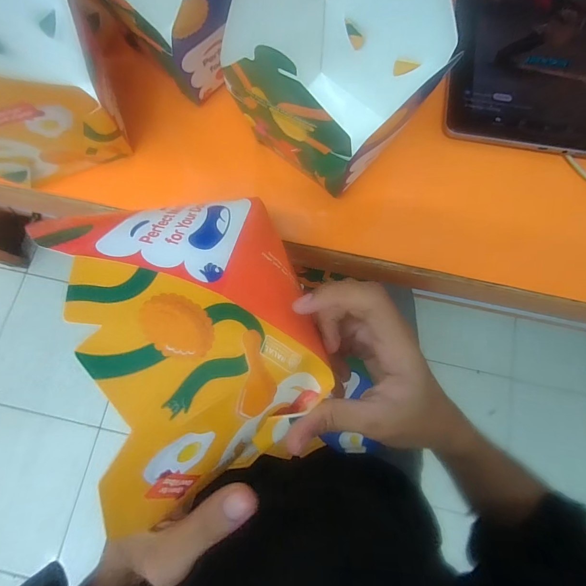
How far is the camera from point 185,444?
159 mm

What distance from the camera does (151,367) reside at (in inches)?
5.61

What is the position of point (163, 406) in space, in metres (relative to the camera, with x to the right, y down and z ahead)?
(-0.053, 0.045, 0.146)

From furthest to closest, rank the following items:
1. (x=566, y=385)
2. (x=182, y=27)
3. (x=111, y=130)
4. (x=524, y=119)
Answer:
(x=566, y=385) > (x=524, y=119) > (x=111, y=130) > (x=182, y=27)

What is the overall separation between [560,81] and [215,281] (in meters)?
0.34

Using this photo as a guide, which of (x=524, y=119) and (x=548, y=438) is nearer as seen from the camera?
(x=524, y=119)

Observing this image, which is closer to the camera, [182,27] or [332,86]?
[182,27]

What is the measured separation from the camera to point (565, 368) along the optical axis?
106.9cm

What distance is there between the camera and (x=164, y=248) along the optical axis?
171 millimetres

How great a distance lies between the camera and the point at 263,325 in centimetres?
18.1

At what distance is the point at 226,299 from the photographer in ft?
0.57

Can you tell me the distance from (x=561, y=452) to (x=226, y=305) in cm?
134.8

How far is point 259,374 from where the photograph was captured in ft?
0.57

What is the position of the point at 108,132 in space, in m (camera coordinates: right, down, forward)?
(-0.139, -0.121, 0.256)

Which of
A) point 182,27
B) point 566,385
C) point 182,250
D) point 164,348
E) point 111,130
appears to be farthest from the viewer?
point 566,385

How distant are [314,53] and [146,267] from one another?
0.756 ft

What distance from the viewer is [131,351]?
139 mm

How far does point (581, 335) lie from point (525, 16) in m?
1.04

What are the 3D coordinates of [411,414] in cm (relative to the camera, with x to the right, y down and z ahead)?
(6.9, 7.1, 21.1)

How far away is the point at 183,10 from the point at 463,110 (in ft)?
0.76

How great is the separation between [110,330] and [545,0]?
449 mm

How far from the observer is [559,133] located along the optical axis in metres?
0.28

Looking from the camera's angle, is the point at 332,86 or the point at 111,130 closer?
the point at 111,130
